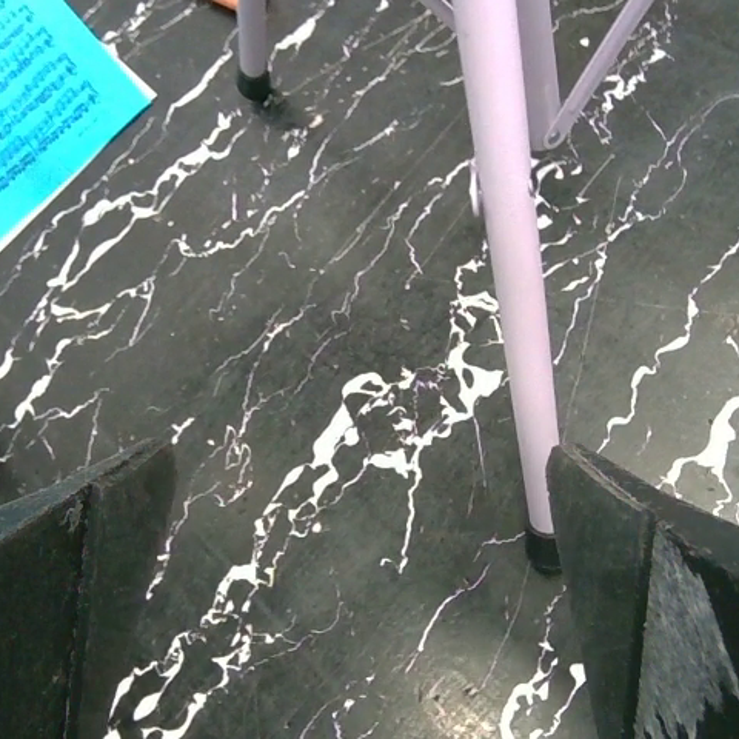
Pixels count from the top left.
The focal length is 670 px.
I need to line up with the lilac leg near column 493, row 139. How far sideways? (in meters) 0.032 to the right
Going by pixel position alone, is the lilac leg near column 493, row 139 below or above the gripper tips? Above
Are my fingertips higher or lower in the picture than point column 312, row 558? Higher
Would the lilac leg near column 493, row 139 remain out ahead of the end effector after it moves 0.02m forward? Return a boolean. True
